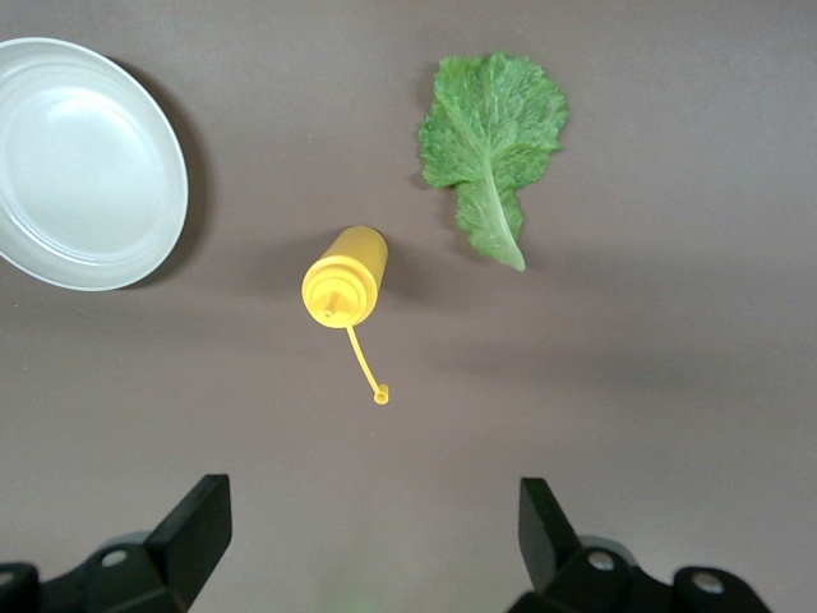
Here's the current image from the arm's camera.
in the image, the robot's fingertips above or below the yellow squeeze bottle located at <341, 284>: below
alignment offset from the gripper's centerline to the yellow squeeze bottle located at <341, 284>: 3.0cm to the left / 5.8cm up
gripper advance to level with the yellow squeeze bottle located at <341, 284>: 14.3cm
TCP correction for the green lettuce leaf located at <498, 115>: 8.2cm to the right / 18.6cm up
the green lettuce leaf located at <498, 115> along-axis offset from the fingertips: 25.0cm
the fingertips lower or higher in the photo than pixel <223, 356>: lower
